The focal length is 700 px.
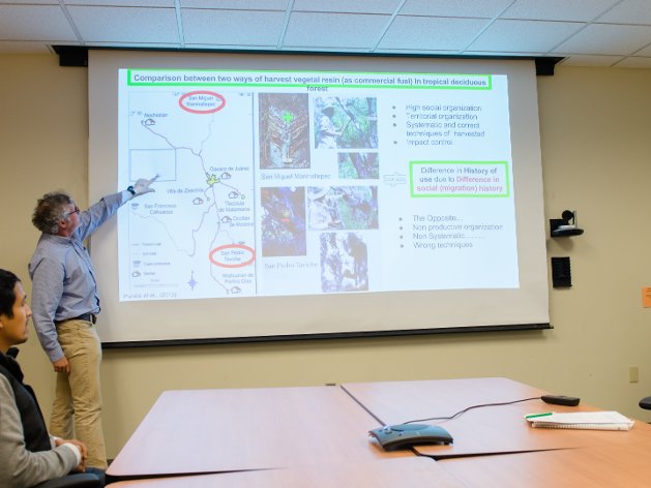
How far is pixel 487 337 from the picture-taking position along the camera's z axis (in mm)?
4496

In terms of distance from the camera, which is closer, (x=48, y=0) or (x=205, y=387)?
(x=48, y=0)

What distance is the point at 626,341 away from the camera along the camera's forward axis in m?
4.65

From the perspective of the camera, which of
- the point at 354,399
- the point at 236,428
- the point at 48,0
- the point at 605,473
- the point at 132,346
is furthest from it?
the point at 132,346

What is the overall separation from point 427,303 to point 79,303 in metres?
2.04

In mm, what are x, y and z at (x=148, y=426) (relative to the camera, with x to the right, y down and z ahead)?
(-521, 541, 2115)

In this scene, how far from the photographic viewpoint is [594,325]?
15.2 ft

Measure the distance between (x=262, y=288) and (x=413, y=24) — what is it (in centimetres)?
180

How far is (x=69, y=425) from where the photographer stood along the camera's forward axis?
13.0ft

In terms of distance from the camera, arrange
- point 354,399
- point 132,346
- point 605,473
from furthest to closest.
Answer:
1. point 132,346
2. point 354,399
3. point 605,473

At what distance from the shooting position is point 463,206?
4.46 m

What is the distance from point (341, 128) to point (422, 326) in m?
1.36

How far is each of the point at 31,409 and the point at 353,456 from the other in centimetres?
92

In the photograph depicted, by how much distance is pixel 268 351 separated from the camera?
433cm

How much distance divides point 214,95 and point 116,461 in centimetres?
304

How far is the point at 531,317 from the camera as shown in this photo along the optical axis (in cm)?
448

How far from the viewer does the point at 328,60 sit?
446 cm

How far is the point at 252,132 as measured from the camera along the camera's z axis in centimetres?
438

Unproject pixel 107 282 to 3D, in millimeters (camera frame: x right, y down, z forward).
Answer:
(-1281, 229, 4233)

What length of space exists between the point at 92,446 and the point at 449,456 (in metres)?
2.75

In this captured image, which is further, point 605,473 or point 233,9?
point 233,9

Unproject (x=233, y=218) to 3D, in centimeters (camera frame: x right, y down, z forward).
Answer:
(-56, -16, 433)

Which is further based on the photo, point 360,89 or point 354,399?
point 360,89
